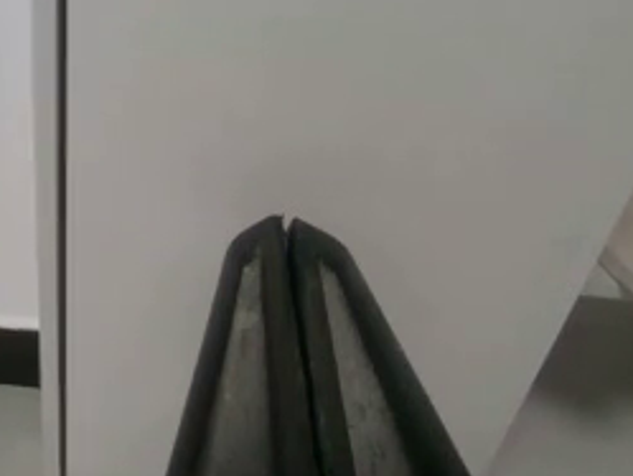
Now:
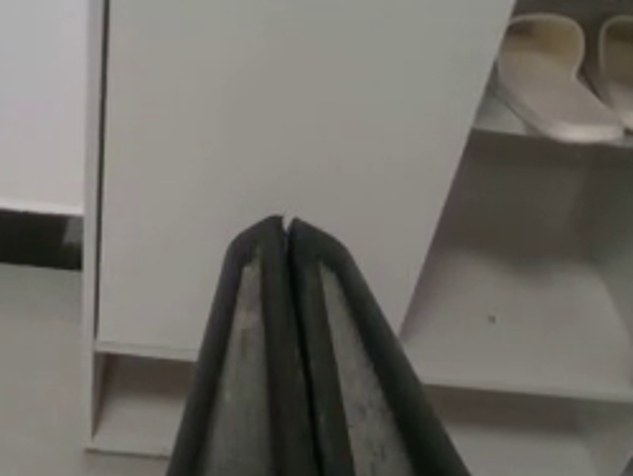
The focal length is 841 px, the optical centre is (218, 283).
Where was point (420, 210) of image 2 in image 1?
[485, 414]
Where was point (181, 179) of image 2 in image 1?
[164, 383]
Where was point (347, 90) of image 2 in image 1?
[393, 281]
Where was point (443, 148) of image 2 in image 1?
[521, 347]
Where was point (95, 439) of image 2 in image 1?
out of view
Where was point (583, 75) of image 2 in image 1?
out of view
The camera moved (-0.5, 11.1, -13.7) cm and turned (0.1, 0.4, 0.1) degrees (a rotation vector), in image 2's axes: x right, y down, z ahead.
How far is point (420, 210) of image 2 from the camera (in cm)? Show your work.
In image 1: (485, 414)
Lens distortion: small
Without the rotation = (485, 414) rotated by (-0.1, -0.4, -0.1) degrees = (479, 415)
Shift in y = 415 − 210 = 205 px
Pixels from centre = 415 − 283 = 132 px
Depth = (focal length × move down − pixels from centre × move ahead) ÷ shift = (841 × 11.1 − 132 × (-13.7)) ÷ 205 = (9335.1 − (-1808.4)) ÷ 205 = 11143.5 ÷ 205 = 54.4 cm
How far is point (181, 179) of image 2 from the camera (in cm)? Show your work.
In image 1: (164, 383)
Lens distortion: small
Without the rotation = (164, 383) rotated by (-0.1, -0.4, -0.1) degrees = (158, 385)
Shift in y = 385 − 179 = 206 px
Pixels from centre = 385 − 283 = 102 px
Depth = (focal length × move down − pixels from centre × move ahead) ÷ shift = (841 × 11.1 − 102 × (-13.7)) ÷ 206 = (9335.1 − (-1397.4)) ÷ 206 = 10732.5 ÷ 206 = 52.1 cm
